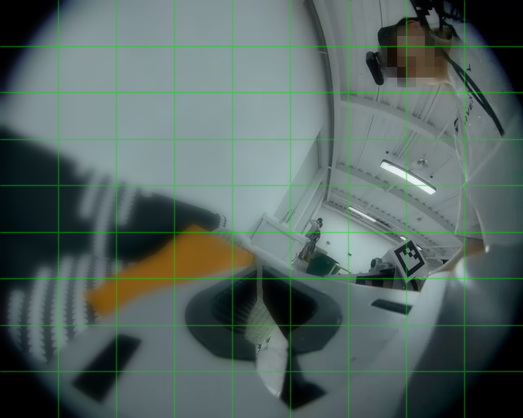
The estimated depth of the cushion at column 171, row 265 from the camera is 0.9 feet.
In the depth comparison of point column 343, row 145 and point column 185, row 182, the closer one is point column 185, row 182.
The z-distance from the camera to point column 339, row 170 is 8.9 feet.
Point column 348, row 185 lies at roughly 10.5 feet from the camera.
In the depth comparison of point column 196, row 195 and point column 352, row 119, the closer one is point column 196, row 195.
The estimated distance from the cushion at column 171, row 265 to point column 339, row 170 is 11.4 feet.
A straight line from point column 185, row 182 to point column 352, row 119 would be 8.2 feet long.
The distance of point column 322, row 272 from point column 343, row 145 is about 8.5 feet.
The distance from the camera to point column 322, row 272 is 6.4 feet.
